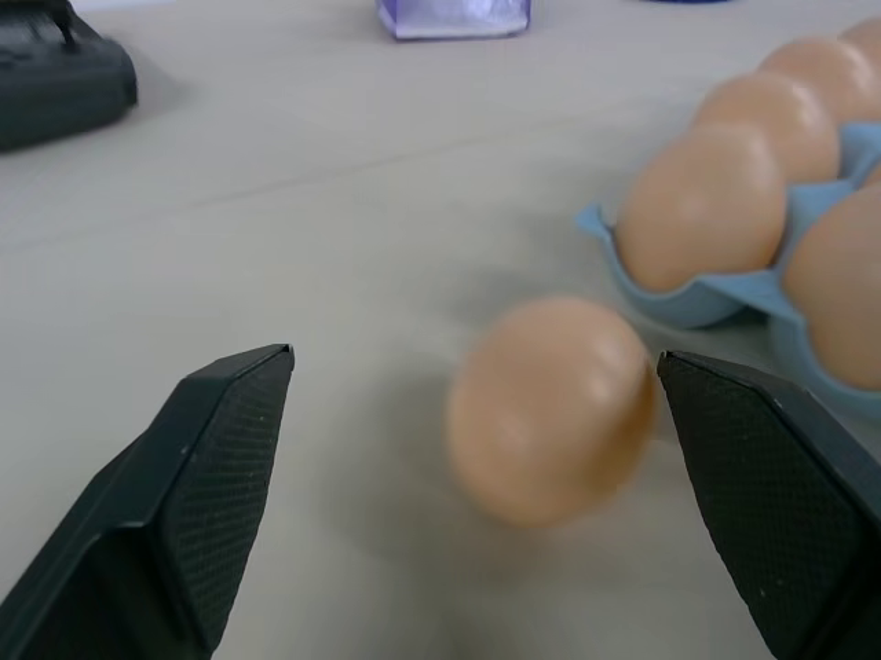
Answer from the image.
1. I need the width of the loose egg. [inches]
It measures about 1.8 inches.
